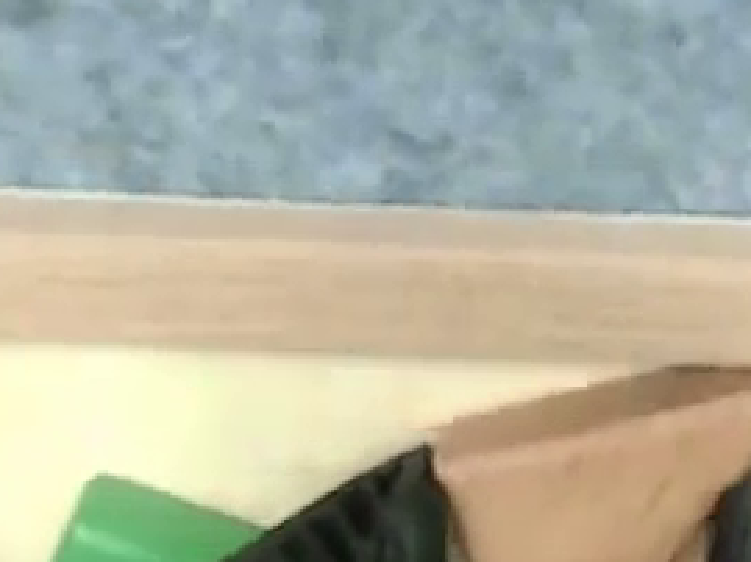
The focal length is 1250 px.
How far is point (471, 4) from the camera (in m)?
0.100
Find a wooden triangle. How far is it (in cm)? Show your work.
Position in the image: (582, 488)
Endpoints: (485, 413), (672, 557)
Apparent span = √((672 − 485)² + (557 − 413)²) = 236 px
Real span ≈ 2.1 cm
Depth = focal length × real span / apparent span = 1250 × 2.1 / 236 = 11.1 cm
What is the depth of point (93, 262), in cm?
10.2
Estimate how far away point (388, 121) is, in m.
0.105
